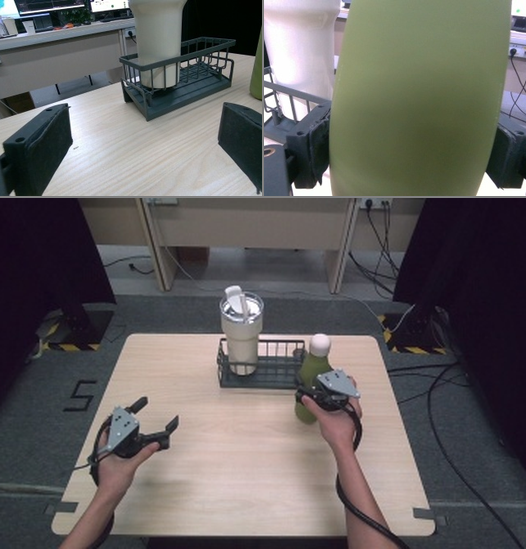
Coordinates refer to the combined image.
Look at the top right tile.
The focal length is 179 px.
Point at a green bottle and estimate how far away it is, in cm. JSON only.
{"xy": [420, 94], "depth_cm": 5.1}
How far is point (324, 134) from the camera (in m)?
0.074
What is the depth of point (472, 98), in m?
0.052
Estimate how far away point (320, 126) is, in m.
0.070
